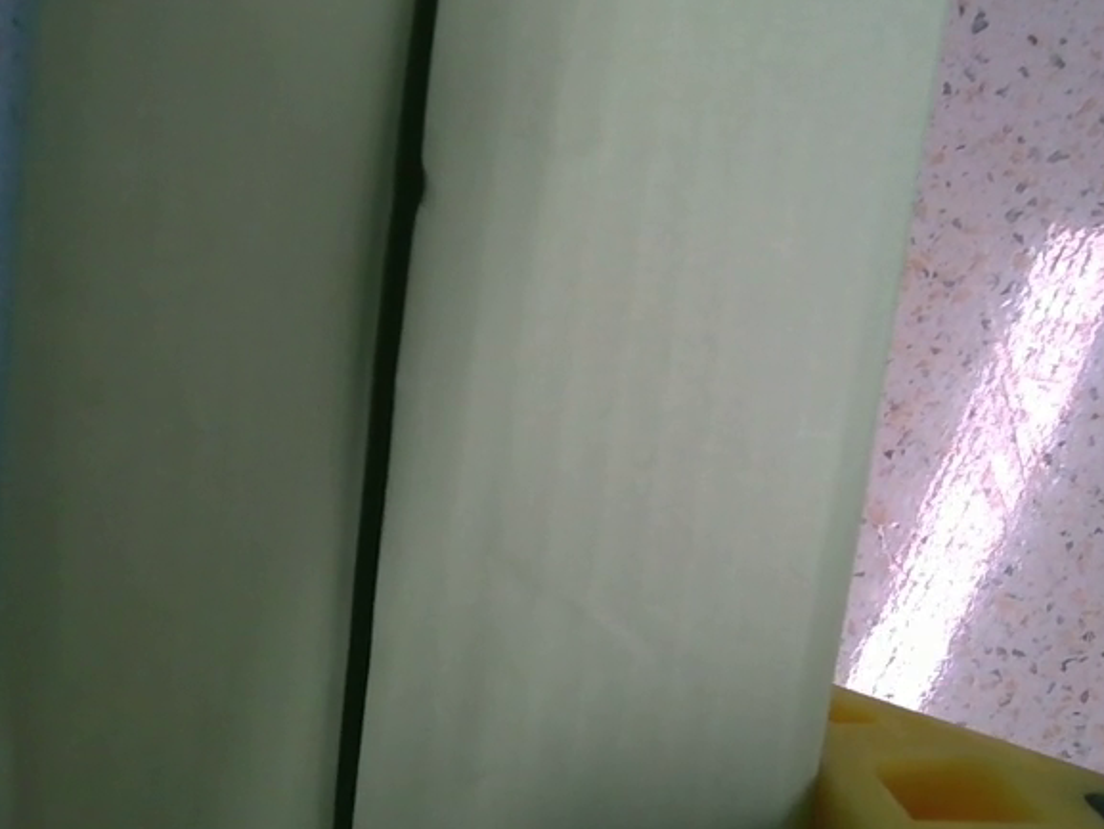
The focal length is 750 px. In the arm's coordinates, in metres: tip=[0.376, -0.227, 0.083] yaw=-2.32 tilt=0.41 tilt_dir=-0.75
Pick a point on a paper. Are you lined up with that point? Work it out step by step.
Paper: pixel (670, 159)
Where the gripper would land: (576, 709)
Gap right in the picture: about 0.007 m
Gap up in the picture: about 0.058 m
Picture right, in the arm's axes = (cos(yaw), sin(yaw)) = (cos(-2.32), sin(-2.32)) = (-0.681, -0.732)
Picture up, in the arm's axes = (-sin(yaw), cos(yaw)) = (0.732, -0.681)
Move = gap right * picture right + gap up * picture up = 0.007 * (-0.681, -0.732) + 0.058 * (0.732, -0.681) = (0.038, -0.045) m
New position = tip + move = (0.376, -0.227) + (0.038, -0.045) = (0.414, -0.272) m
Length of the move = sqrt(0.038^2 + (-0.045)^2) = 0.059 m
Lined up (within 0.02 m)? 0.059 >= 0.02, so no
